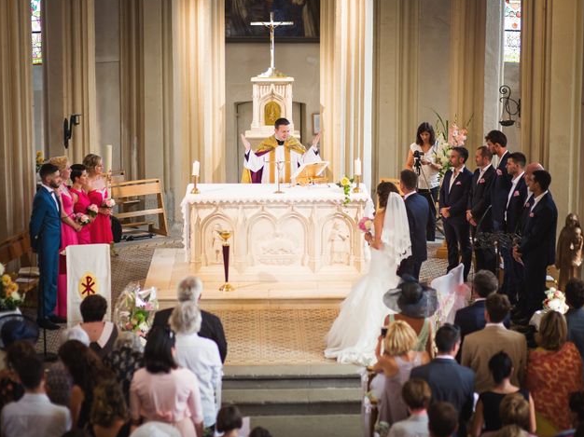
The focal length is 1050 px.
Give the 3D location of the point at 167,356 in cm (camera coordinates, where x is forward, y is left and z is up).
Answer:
(549, 65, -72)

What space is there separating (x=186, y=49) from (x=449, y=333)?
7.48 meters

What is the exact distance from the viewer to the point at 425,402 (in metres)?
5.31

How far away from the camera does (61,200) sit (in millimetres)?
9746

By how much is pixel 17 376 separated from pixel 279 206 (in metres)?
5.60

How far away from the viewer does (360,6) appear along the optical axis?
39.5 ft

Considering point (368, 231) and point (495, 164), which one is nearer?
point (368, 231)

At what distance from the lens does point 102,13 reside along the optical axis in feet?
53.2

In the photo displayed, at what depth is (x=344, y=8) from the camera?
1215cm

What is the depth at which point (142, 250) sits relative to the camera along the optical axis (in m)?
13.7

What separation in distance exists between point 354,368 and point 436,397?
2703 mm

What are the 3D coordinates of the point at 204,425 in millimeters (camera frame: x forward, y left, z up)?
(6204, 517, -1227)

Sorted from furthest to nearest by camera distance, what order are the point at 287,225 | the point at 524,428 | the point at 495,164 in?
the point at 495,164 > the point at 287,225 > the point at 524,428

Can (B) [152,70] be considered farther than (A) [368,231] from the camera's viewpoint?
Yes

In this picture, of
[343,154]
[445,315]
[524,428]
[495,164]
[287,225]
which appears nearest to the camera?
[524,428]

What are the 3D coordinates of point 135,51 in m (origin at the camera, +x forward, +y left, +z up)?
(16.01, 2.39, 2.55)

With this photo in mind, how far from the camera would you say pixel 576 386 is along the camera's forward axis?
19.9 feet

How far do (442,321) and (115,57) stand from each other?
31.1ft

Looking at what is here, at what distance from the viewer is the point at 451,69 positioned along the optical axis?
1463 cm

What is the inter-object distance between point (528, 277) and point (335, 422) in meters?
2.50

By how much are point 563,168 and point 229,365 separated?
419cm

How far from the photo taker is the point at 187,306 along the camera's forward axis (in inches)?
238

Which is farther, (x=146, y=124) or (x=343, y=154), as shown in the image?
(x=146, y=124)
